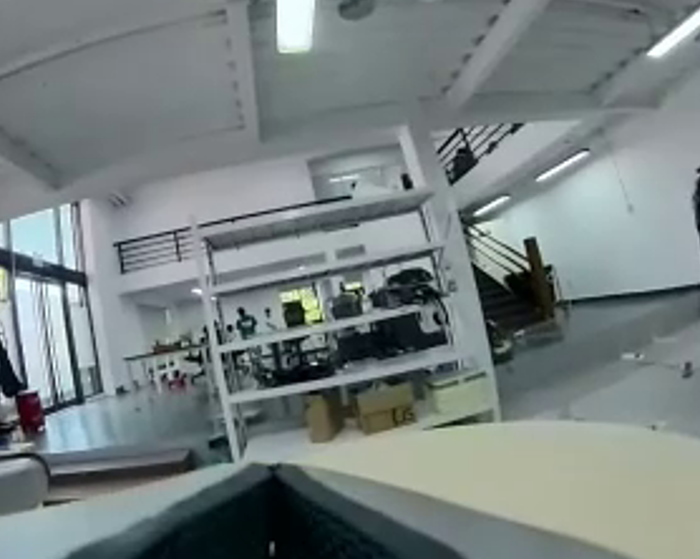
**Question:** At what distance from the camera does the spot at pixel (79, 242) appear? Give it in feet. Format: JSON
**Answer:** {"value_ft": 15.3}

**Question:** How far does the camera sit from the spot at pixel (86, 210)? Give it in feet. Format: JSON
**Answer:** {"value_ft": 15.4}

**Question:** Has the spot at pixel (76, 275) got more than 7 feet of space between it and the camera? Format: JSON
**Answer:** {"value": true}

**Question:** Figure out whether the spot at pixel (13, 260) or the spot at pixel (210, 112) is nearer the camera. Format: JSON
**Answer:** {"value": "spot at pixel (210, 112)"}

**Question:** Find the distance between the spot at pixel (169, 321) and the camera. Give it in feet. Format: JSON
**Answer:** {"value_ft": 17.5}

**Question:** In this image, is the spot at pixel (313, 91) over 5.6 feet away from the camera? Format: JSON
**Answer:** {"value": true}

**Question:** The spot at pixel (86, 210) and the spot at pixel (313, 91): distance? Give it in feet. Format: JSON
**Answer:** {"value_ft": 13.3}

